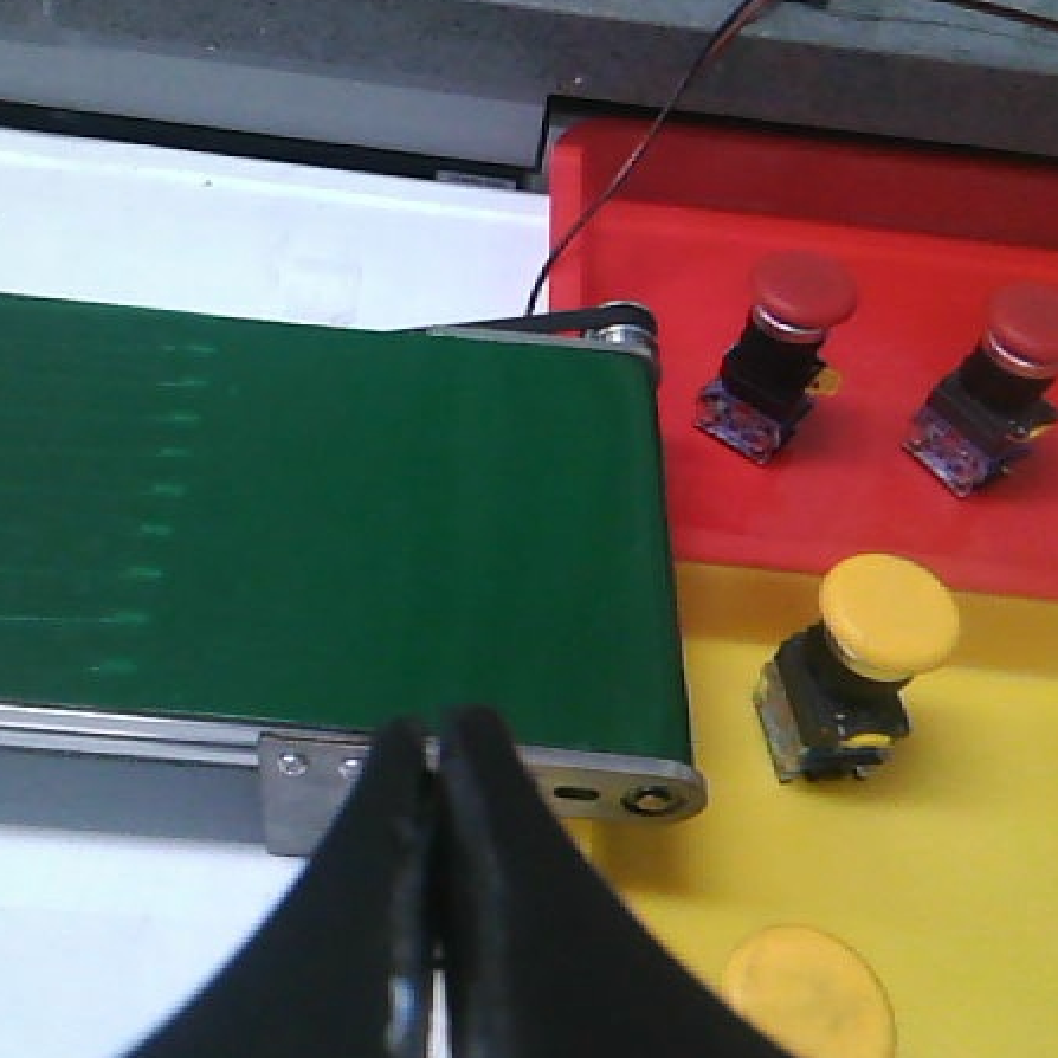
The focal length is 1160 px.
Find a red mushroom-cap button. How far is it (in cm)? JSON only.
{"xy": [805, 289], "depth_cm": 40.6}
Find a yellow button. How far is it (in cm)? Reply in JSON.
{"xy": [891, 614], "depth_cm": 31.9}
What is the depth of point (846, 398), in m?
0.484
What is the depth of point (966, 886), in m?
0.351
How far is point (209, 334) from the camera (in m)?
0.376
